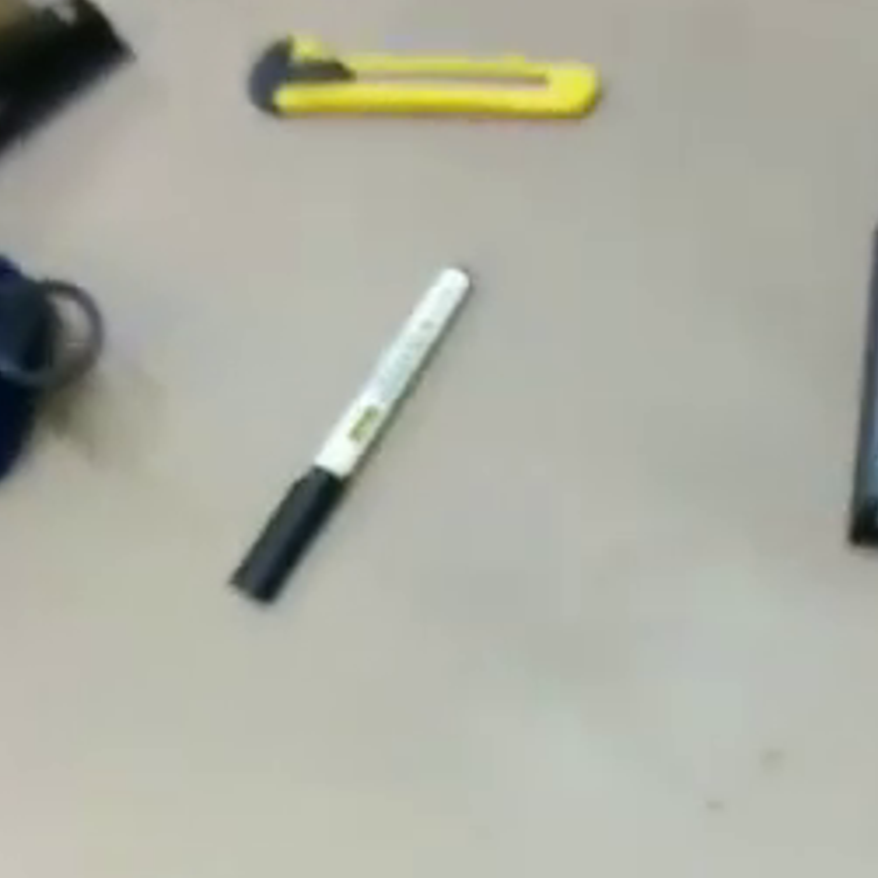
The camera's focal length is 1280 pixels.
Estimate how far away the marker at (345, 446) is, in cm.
44.9
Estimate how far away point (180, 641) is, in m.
0.417
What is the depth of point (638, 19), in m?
0.479
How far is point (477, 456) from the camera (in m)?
0.421
